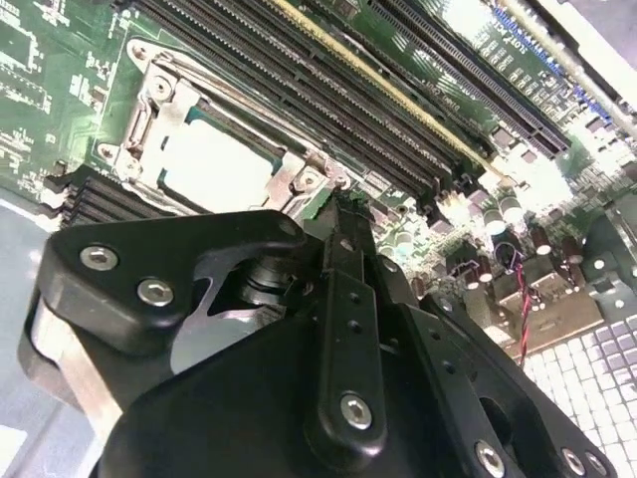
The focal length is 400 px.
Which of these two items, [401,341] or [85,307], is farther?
[401,341]

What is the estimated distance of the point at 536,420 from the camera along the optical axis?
0.083m

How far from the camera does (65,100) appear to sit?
0.167 meters

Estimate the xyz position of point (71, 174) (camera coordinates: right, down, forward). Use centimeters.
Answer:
(-11.6, -2.9, 18.5)

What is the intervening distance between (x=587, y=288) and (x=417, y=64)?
121mm

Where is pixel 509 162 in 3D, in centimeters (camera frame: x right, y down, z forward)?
(7.8, -3.0, 15.8)

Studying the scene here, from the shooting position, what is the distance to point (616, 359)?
0.154 m

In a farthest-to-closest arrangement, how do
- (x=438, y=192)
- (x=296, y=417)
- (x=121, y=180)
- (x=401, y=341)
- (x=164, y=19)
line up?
(x=121, y=180) → (x=438, y=192) → (x=164, y=19) → (x=401, y=341) → (x=296, y=417)

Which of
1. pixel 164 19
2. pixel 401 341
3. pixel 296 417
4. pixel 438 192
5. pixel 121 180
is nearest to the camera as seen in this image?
pixel 296 417

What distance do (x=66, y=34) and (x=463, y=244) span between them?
189mm

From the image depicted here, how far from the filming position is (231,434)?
2.26 inches

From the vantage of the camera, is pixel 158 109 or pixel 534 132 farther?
pixel 158 109

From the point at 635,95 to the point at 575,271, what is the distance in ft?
0.442

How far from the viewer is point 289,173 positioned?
17.0 centimetres

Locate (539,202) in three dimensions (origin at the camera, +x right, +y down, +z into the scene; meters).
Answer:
(0.097, -0.015, 0.170)

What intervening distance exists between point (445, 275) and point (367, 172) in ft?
0.247

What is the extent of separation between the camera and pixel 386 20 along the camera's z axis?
12.1cm

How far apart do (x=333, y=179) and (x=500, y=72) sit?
0.246 ft

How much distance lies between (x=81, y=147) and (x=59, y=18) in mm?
58

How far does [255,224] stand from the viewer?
0.105 m

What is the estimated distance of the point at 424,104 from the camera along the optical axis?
147 mm

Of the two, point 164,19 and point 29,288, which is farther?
point 29,288

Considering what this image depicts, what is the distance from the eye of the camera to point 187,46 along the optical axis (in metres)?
0.143
